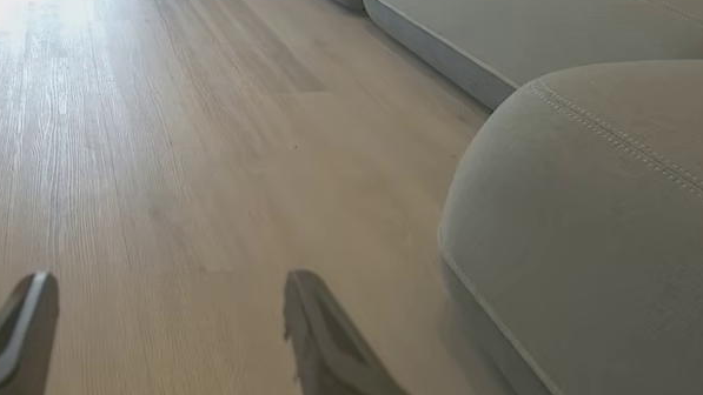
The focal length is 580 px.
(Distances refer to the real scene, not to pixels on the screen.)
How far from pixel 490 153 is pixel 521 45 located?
2.069ft

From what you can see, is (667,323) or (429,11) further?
(429,11)

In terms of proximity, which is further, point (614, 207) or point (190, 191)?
point (190, 191)

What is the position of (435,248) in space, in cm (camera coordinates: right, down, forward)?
(12.1, 8.0, 95.5)

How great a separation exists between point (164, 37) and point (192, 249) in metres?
0.936

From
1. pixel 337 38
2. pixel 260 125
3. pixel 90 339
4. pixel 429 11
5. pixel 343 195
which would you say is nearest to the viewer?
pixel 90 339

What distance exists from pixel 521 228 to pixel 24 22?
1.513 m

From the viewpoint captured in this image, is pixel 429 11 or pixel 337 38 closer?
pixel 429 11

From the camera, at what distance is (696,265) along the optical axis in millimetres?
489

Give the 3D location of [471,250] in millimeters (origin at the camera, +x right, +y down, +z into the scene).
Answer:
(127, 61, 702)

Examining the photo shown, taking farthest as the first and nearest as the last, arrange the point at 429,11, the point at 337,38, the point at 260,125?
the point at 337,38, the point at 429,11, the point at 260,125

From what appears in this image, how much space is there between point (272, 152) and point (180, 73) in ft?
1.370

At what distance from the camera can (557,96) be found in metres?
0.631

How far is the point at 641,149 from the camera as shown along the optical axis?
552 millimetres

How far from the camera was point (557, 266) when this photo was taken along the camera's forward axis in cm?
59.5

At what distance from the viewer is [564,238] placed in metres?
0.589

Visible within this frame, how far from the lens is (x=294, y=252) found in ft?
2.889

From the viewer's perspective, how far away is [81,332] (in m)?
0.663

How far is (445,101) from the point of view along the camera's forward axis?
1440mm

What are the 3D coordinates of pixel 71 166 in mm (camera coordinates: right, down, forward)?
(-499, -59, 965)

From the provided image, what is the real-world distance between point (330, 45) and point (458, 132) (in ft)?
1.715

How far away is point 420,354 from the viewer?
0.760 metres
